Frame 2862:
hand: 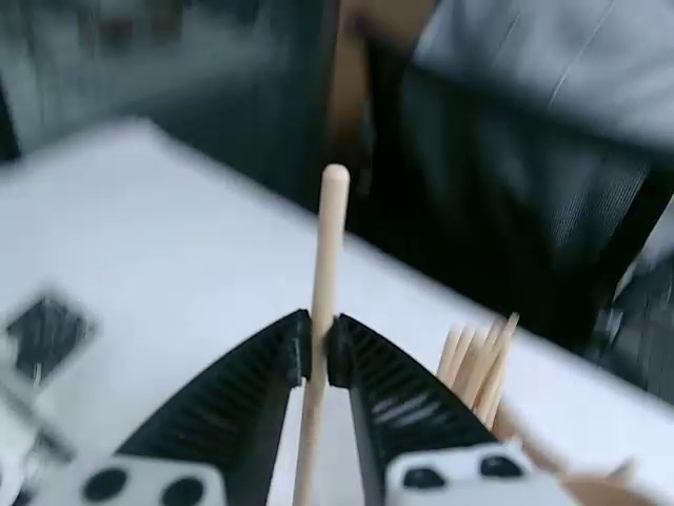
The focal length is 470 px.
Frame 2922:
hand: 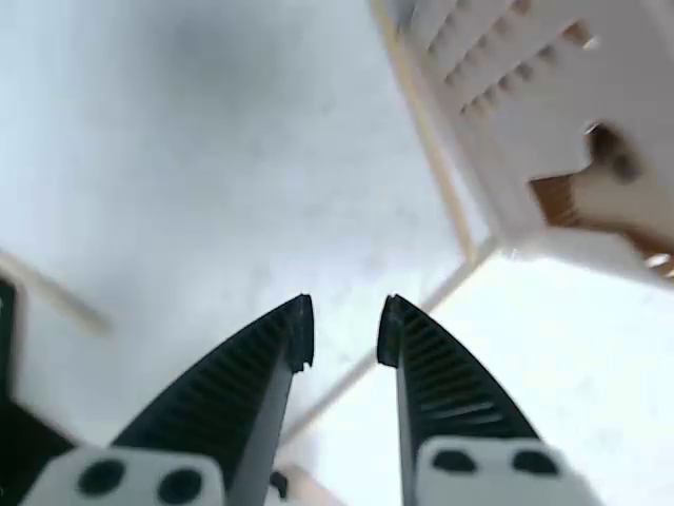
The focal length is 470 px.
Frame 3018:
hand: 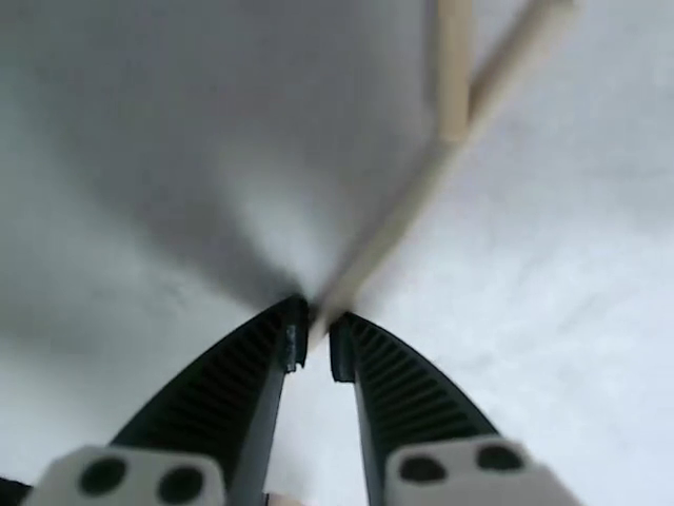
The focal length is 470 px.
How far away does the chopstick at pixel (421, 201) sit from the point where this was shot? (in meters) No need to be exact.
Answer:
0.11
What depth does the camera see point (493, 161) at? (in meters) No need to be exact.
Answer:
0.10
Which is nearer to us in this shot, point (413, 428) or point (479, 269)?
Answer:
point (413, 428)
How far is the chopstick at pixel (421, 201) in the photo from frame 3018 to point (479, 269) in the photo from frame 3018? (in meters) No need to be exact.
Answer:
0.03
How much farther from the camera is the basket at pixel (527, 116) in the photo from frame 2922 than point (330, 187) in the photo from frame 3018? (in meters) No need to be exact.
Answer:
0.06
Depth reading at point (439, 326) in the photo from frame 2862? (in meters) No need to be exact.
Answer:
0.48
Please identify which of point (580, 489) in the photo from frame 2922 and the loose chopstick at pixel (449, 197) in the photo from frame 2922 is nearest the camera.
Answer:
point (580, 489) in the photo from frame 2922
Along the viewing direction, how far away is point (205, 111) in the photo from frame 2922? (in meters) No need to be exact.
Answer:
0.23
